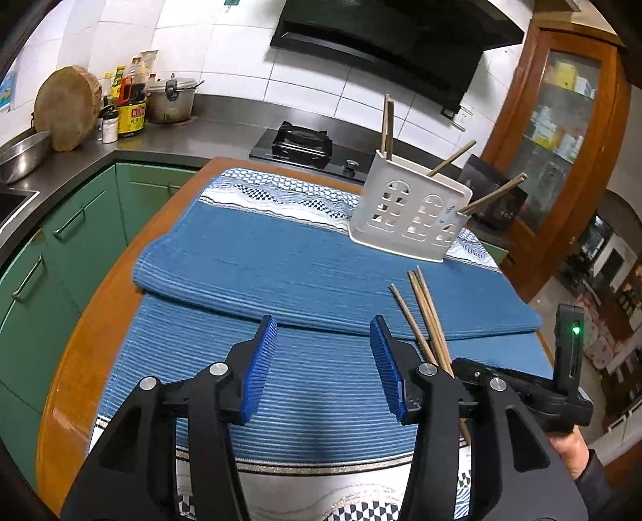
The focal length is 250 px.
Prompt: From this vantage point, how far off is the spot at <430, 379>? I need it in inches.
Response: 2.7 in

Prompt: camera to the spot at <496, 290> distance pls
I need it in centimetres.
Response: 42.1 cm

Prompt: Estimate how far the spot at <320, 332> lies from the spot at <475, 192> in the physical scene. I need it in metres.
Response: 0.942 m

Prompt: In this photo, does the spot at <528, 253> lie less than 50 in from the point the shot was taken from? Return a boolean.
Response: true

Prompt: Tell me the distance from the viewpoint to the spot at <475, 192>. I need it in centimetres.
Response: 85.9 cm

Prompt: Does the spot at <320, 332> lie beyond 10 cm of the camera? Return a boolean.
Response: true

